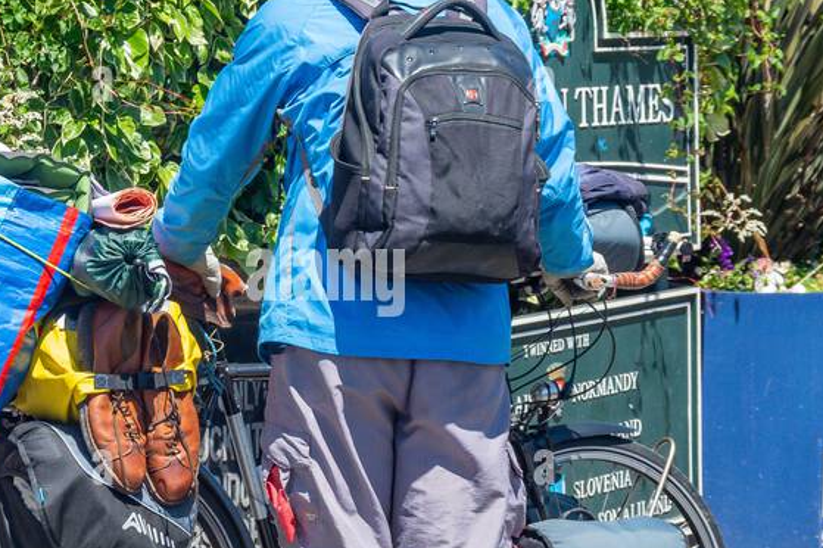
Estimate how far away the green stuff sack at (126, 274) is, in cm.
495.7
